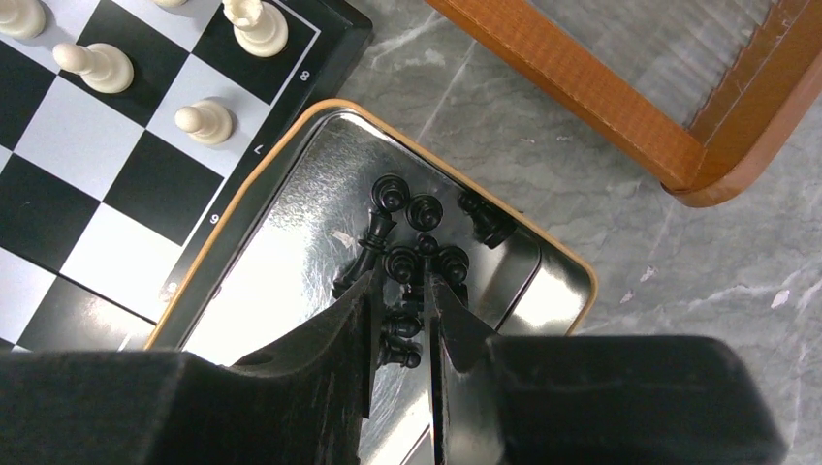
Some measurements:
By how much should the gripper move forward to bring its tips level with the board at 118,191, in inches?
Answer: Approximately 1 in
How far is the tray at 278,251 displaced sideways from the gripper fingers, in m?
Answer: Left 0.05 m
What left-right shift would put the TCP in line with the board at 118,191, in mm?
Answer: Left 104 mm
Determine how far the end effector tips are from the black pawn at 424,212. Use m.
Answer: Approximately 0.04 m
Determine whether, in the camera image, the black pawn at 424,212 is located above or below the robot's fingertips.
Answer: Above
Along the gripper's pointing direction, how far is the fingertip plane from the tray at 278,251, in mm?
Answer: Approximately 25 mm
